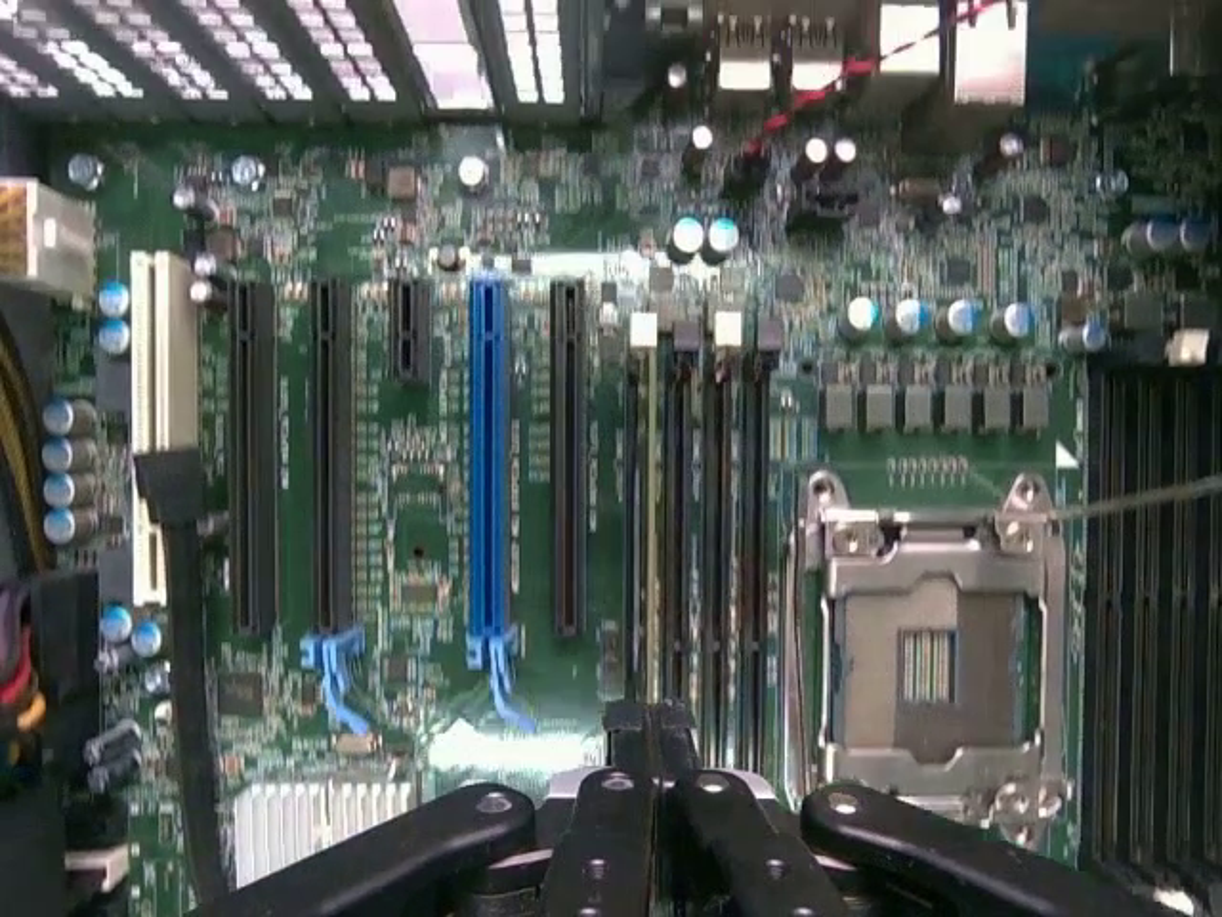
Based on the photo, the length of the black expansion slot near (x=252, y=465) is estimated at nine centimetres.
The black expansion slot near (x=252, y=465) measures one centimetre across.
